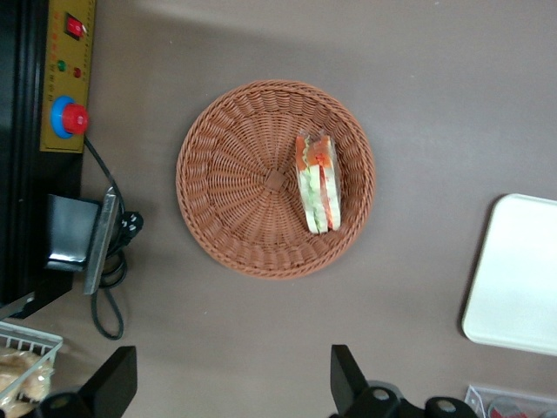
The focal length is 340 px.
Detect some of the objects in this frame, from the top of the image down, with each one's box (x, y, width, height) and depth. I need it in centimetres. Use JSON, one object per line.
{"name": "black machine", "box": [0, 0, 143, 340], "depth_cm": 47.5}
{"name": "round wicker basket", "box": [176, 80, 199, 200], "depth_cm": 53.7}
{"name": "wrapped sandwich", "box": [296, 131, 45, 103], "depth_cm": 41.7}
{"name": "white tray", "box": [463, 194, 94, 161], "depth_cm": 58.6}
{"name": "white wire basket", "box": [0, 321, 64, 78], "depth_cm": 56.5}
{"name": "bagged bread", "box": [0, 347, 53, 54], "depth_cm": 54.5}

